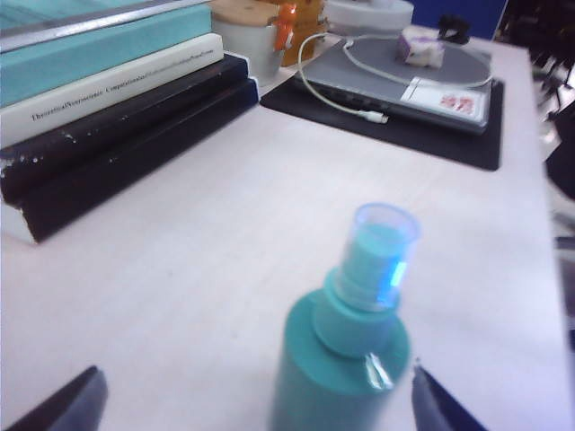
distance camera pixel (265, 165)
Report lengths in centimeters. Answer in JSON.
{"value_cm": 35.2}
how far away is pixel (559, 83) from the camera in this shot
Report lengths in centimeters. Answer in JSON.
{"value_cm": 241.7}
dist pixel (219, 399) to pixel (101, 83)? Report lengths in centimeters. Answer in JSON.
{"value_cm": 23.7}
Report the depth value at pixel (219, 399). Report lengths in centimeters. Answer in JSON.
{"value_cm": 19.0}
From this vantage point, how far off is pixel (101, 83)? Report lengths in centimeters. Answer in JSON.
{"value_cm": 30.0}
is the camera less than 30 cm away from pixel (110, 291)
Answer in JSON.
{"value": true}
